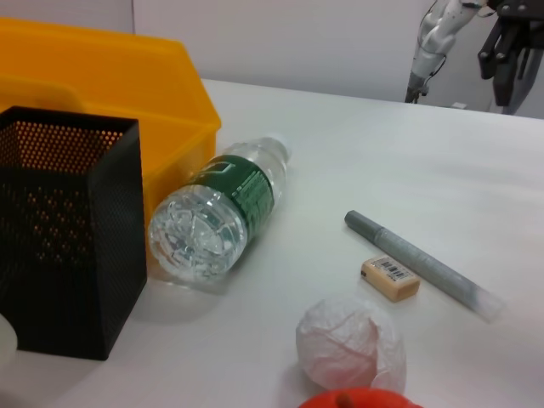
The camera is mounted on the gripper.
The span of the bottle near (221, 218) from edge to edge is 6.0 cm.
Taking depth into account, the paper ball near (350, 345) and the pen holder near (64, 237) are 14.2 cm apart.
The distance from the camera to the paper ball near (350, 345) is 24.5 cm.
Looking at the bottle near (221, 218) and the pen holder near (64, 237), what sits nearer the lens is the pen holder.
